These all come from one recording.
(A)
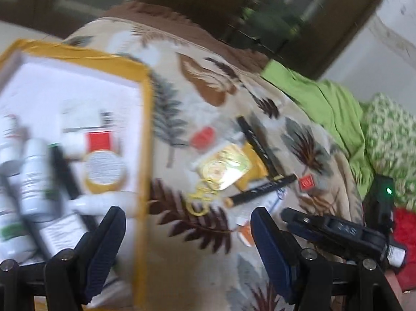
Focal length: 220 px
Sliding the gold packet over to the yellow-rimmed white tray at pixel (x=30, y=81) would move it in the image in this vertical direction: up.
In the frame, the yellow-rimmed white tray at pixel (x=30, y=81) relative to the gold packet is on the left.
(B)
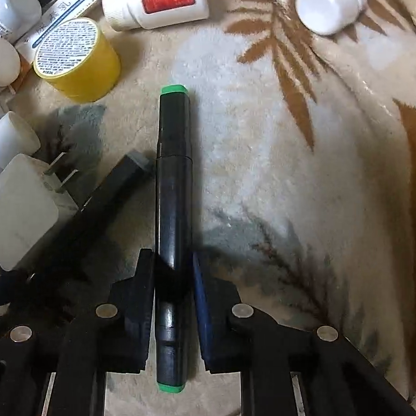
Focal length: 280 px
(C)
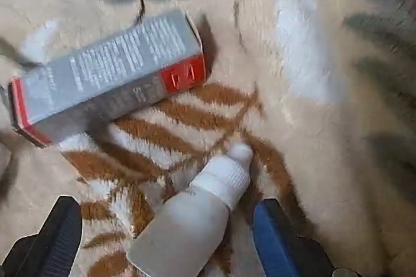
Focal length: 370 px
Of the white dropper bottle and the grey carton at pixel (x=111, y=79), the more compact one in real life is the white dropper bottle.
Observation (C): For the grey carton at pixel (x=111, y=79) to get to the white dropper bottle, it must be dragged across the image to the right.
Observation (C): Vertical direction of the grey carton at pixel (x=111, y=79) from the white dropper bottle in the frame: up
